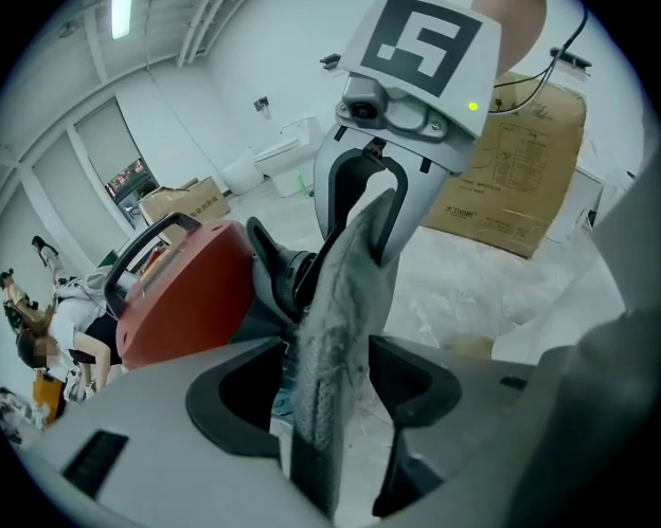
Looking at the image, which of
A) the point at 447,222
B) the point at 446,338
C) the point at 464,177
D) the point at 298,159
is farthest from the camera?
the point at 298,159

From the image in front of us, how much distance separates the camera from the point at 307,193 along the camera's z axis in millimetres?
1356

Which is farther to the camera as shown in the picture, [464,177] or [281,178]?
[281,178]

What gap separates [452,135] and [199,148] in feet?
10.560

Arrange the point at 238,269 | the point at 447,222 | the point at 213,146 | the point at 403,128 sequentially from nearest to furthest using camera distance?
the point at 403,128 < the point at 238,269 < the point at 447,222 < the point at 213,146

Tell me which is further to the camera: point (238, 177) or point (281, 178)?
point (238, 177)

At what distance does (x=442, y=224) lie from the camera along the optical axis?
0.637 meters

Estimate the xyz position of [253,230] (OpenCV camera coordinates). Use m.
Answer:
(-0.060, -0.027, 0.117)

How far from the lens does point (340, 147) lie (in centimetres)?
10.9

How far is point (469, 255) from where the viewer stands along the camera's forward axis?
1.739 ft

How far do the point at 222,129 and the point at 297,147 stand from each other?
6.649ft

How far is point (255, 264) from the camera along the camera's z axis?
13.5 centimetres

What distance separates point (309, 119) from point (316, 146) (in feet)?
0.877

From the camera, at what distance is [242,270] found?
5.11 inches

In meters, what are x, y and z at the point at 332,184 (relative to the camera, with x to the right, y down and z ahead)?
(0.002, -0.067, 0.126)

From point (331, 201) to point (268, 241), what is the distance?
2.54 inches

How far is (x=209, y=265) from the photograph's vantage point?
4.10 inches

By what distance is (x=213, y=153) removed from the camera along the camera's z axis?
1.925 metres

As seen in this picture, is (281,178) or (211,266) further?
(281,178)

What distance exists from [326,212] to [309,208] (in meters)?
1.053

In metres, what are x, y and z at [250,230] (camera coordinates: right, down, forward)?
(-0.061, -0.026, 0.113)

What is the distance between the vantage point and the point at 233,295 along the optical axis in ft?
0.391

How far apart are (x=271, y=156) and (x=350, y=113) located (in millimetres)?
1358
